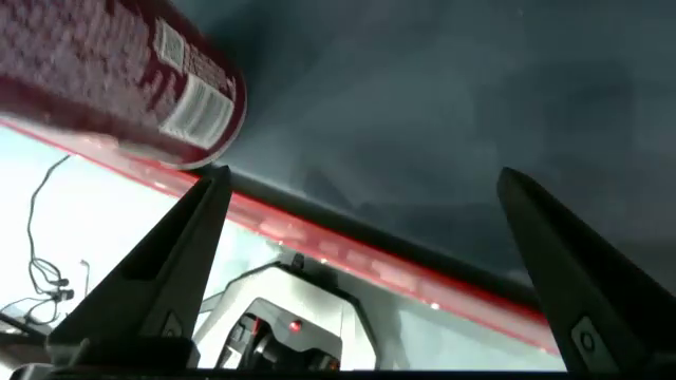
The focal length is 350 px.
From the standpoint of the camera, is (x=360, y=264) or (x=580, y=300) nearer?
(x=580, y=300)

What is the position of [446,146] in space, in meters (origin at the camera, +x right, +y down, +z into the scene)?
(0.049, -0.019, 0.153)

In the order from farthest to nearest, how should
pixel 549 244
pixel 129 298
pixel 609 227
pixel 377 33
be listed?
pixel 377 33 → pixel 609 227 → pixel 549 244 → pixel 129 298

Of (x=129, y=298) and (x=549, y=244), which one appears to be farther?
(x=549, y=244)

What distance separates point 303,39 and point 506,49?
0.311 ft

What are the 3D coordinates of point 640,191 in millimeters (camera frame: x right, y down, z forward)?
(122, 1, 137)

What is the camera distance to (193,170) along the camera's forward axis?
0.18m

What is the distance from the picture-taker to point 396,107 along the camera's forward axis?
0.524 ft

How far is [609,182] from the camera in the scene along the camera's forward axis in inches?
5.51

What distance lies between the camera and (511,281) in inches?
5.65

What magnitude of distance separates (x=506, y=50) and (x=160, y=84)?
0.469ft

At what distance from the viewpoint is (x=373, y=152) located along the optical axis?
159mm

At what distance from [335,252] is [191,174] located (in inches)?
3.35

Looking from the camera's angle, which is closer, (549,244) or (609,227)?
(549,244)

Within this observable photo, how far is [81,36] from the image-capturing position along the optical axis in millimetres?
90

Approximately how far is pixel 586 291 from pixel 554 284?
0.045 ft

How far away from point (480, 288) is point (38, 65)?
168 millimetres

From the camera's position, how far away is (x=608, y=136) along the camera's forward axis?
0.466 ft

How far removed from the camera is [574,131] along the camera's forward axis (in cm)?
14.5

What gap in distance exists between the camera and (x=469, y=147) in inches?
5.97

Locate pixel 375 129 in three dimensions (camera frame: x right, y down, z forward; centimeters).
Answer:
(1.8, -2.8, 16.0)

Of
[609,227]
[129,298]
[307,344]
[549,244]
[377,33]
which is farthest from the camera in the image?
[307,344]

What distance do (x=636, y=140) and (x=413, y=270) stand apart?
10.5cm
